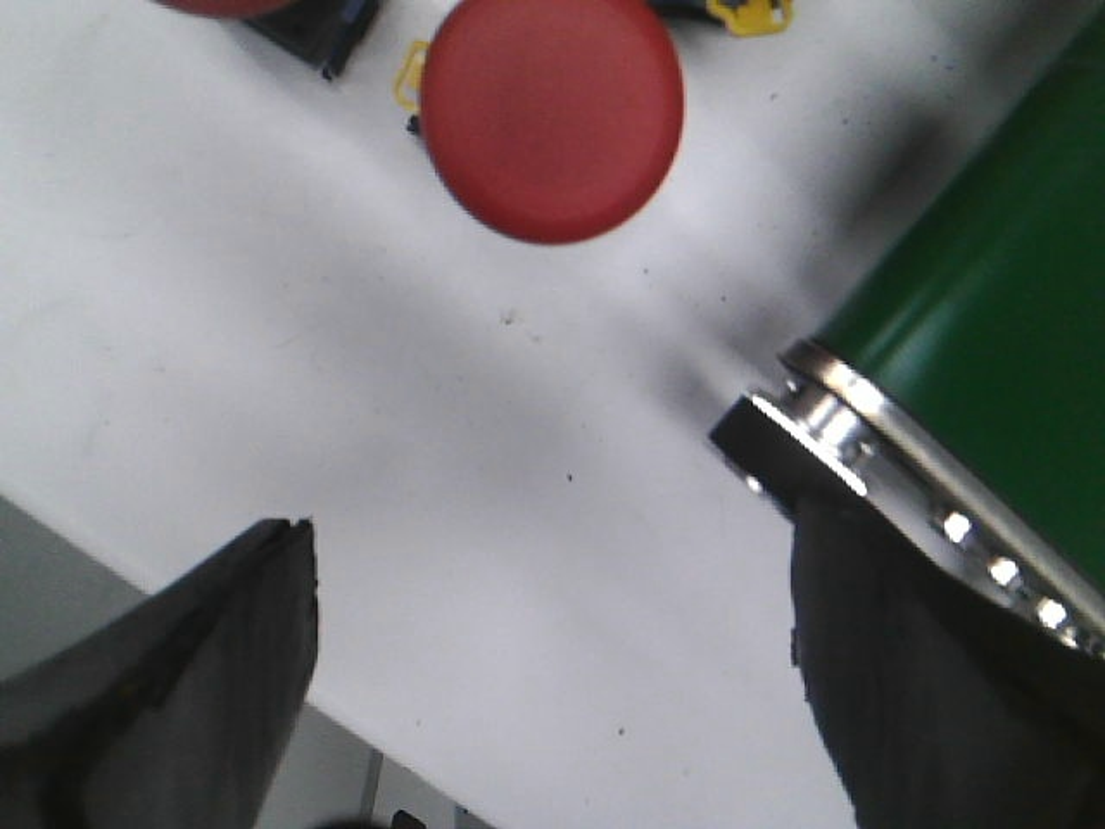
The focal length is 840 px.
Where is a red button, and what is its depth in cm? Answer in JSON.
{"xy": [549, 95], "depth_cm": 12.0}
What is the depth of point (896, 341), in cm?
14.0
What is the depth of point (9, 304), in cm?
18.6
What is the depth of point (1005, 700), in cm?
7.3
